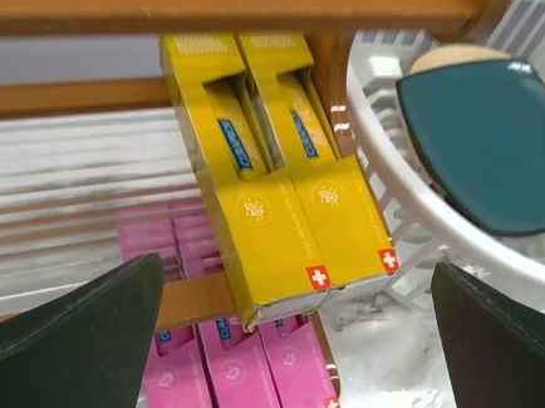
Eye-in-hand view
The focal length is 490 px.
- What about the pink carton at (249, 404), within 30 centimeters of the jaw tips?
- Yes.
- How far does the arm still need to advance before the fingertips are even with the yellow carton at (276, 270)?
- About 2.9 centimeters.
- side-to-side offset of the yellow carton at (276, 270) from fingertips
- Left: 0.9 centimeters.
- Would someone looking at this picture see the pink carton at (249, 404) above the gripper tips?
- No.
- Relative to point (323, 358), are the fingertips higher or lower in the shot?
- Higher.
